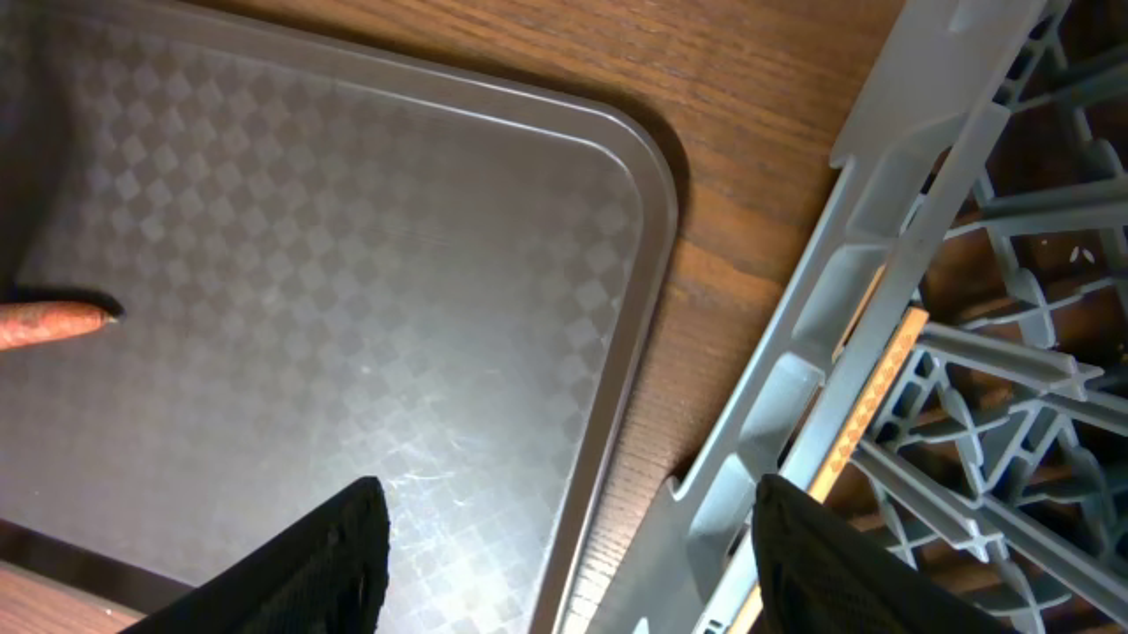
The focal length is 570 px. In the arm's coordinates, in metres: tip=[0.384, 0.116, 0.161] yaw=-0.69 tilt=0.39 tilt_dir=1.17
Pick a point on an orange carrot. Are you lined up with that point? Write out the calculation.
Orange carrot: at (41, 323)
Spot straight below the gripper: (603, 372)
Gap right in the picture ≈ -0.279 m
Gap up in the picture ≈ 0.020 m
Picture right, in the arm's axes = (cos(yaw), sin(yaw)) = (cos(-0.69), sin(-0.69)) = (0.771, -0.637)
Picture up, in the arm's axes = (-sin(yaw), cos(yaw)) = (0.637, 0.771)
Move = gap right × picture right + gap up × picture up = -0.279 × (0.771, -0.637) + 0.020 × (0.637, 0.771) = (-0.202, 0.193) m
Target = tip + move = (0.384, 0.116) + (-0.202, 0.193) = (0.182, 0.309) m
Length of the move = √((-0.202)² + 0.193²) = 0.279 m
Lined up (within 0.02 m)? 0.279 ≥ 0.02, so no
